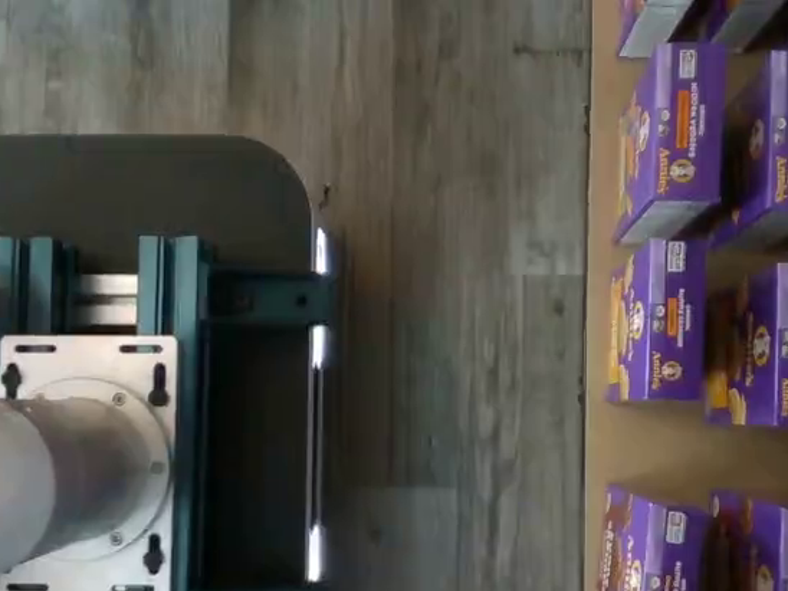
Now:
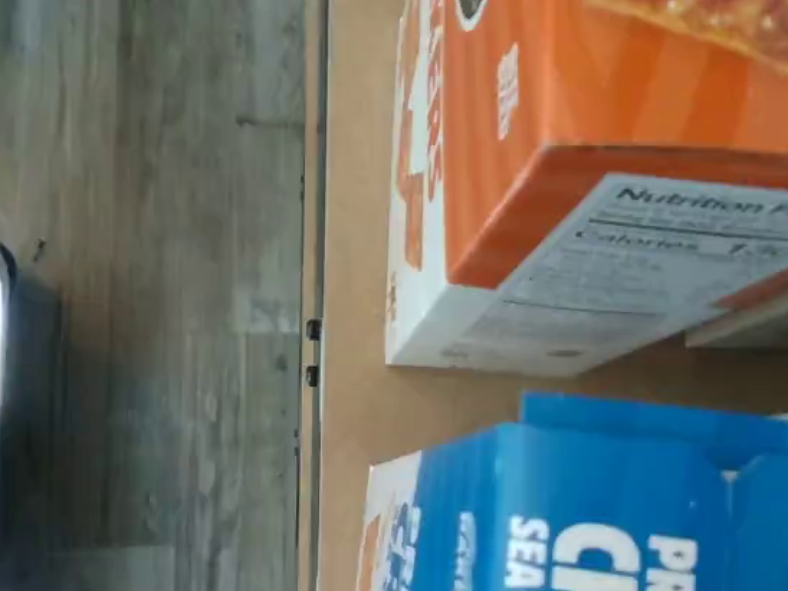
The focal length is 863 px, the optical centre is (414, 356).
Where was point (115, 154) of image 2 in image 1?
[393, 95]
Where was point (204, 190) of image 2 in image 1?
[481, 128]
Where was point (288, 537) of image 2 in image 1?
[567, 484]
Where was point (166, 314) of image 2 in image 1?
[444, 258]
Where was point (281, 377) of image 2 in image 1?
[558, 321]
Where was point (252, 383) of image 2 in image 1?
[529, 328]
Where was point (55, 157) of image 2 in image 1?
[336, 101]
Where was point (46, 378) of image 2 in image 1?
[334, 322]
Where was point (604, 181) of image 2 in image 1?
out of view
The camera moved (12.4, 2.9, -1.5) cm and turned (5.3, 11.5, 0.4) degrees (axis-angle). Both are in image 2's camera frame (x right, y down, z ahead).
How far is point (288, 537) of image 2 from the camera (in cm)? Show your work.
In image 1: (567, 484)
Lens distortion: small
With the camera's turn undone = (567, 484) rotated by (-5.3, -11.5, -0.4) degrees = (394, 564)
Shift in x = 394 − 288 = 106 px
Pixels from centre = 394 − 414 = -20 px
Depth = (focal length × move right − pixels from centre × move ahead) ÷ shift = (863 × 12.4 − (-20) × (-1.5)) ÷ 106 = (10701.2 − 30) ÷ 106 = 10671.2 ÷ 106 = 100.7 cm
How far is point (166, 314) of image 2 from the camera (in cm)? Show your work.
In image 1: (444, 258)
Lens distortion: small
With the camera's turn undone = (444, 258) rotated by (-5.3, -11.5, -0.4) degrees = (269, 338)
Shift in x = 269 − 166 = 103 px
Pixels from centre = 269 − 414 = -145 px
Depth = (focal length × move right − pixels from centre × move ahead) ÷ shift = (863 × 12.4 − (-145) × (-1.5)) ÷ 103 = (10701.2 − 217.5) ÷ 103 = 10483.7 ÷ 103 = 101.8 cm
